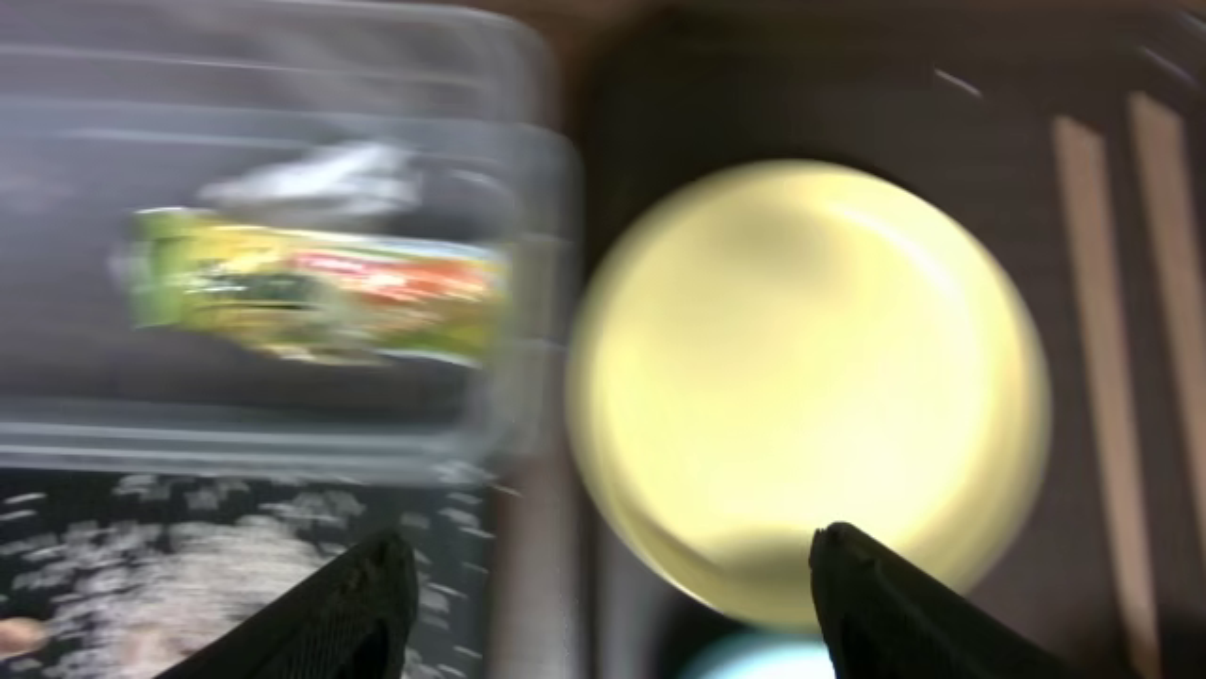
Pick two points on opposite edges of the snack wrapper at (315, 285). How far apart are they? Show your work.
Physical size ≈ 5.1 cm
Edges: (306, 361), (323, 232)
Size in the image = √((323 − 306)² + (361 − 232)²) = 130 px
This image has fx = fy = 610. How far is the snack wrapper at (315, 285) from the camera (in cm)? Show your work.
Distance = focal length × physical size / size in the image = 610 × 5.1 / 130 = 23.9 cm
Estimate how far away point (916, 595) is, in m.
0.07
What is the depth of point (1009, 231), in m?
0.27
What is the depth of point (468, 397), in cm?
25.3
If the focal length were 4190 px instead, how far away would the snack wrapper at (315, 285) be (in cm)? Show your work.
Distance = focal length × physical size / size in the image = 4190 × 5.1 / 130 = 164.4 cm
